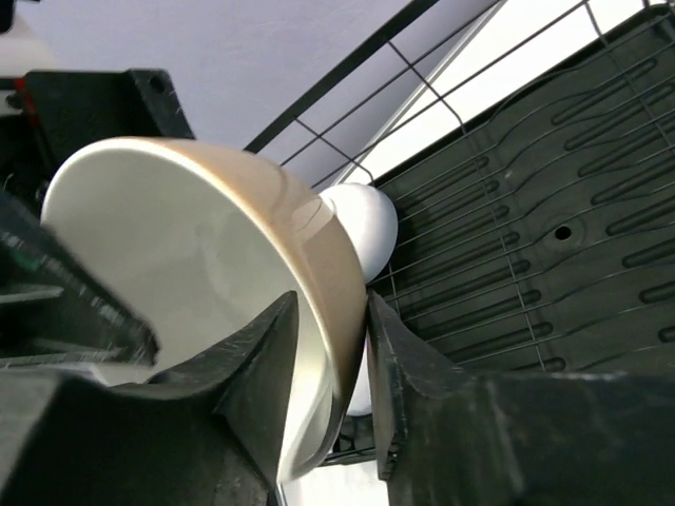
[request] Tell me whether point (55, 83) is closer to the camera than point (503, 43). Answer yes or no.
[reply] Yes.
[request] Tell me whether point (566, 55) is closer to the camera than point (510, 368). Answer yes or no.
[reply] No.
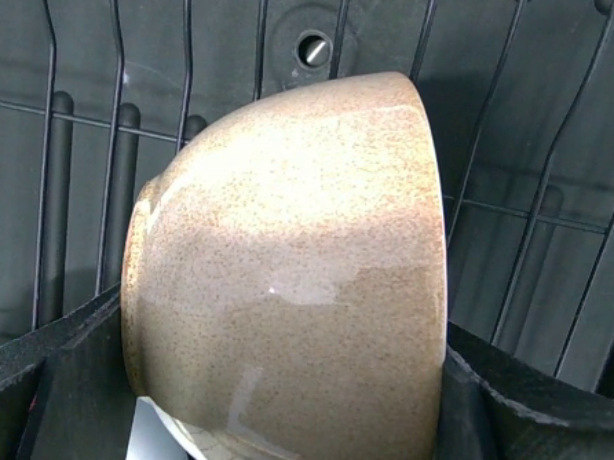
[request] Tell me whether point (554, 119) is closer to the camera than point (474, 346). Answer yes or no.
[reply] No.
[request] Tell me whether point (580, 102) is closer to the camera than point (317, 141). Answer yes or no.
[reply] No.
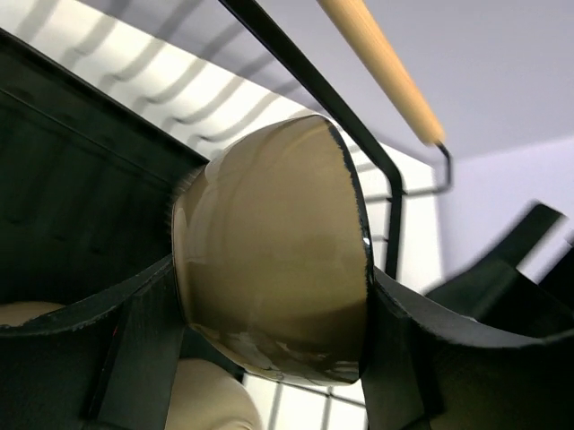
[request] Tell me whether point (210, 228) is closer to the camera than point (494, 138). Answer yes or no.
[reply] Yes.
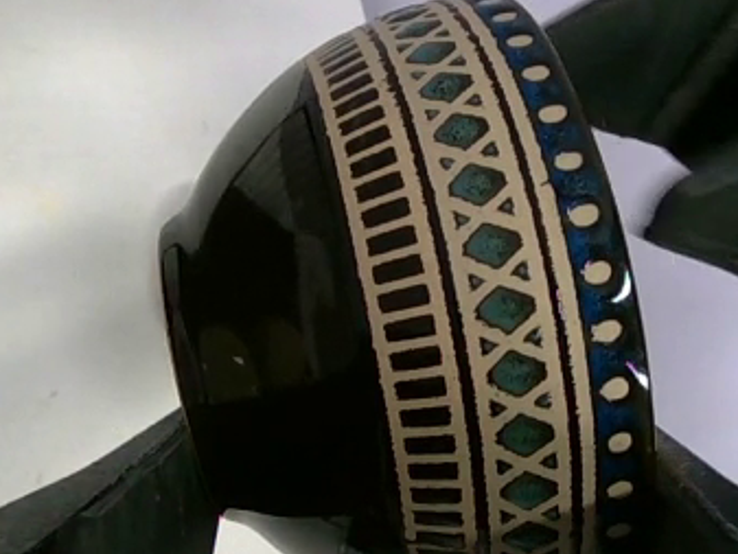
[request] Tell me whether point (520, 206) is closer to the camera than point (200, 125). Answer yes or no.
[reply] Yes.
